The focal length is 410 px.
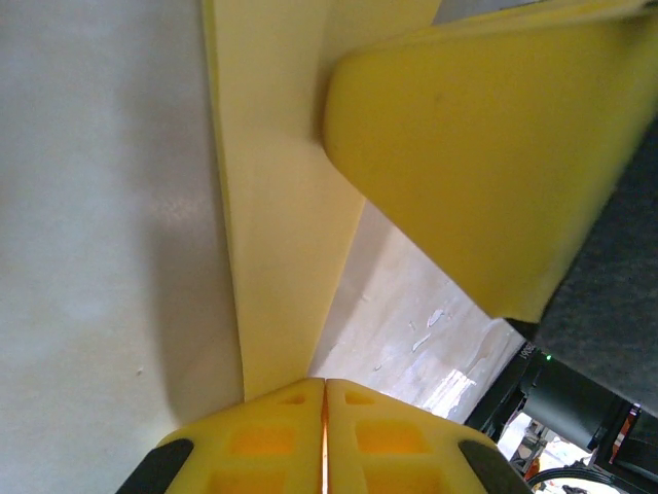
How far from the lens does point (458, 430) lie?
0.221ft

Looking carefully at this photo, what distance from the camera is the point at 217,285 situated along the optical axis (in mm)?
62

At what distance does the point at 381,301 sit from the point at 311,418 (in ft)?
0.135

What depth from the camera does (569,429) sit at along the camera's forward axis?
11.84 inches

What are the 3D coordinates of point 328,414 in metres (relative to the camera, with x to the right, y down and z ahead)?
(0.001, 0.030, 0.075)

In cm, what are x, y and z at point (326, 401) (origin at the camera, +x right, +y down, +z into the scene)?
(0.1, 3.0, 8.0)

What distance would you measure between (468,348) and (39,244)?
18.4 cm

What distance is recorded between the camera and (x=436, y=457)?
60mm

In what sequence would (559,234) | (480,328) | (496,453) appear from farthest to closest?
(480,328) > (496,453) > (559,234)

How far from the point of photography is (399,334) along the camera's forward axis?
12.2 cm

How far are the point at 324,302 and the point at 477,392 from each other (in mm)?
214

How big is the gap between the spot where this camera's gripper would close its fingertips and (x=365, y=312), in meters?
0.022

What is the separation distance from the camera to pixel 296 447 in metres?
0.063

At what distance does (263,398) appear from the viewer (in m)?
0.079

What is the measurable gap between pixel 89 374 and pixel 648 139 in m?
0.066

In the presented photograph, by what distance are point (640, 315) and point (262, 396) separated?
63 millimetres

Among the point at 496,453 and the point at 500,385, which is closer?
the point at 496,453

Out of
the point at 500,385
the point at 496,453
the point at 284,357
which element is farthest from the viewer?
the point at 500,385

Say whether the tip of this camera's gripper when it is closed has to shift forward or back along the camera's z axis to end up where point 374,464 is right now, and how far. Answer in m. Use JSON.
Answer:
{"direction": "back", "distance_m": 0.035}

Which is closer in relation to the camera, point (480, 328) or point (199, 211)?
point (199, 211)

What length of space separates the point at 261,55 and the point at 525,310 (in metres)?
0.044

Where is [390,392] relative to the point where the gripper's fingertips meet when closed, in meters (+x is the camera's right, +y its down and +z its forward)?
(0.022, 0.014, 0.044)

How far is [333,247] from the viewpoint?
0.258 ft

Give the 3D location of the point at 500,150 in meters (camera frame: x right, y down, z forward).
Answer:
(0.018, -0.010, 0.041)

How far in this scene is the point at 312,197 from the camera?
6.8cm

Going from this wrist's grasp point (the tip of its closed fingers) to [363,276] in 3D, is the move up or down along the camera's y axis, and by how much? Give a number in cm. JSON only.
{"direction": "up", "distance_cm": 2.8}

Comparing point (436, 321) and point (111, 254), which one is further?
point (436, 321)
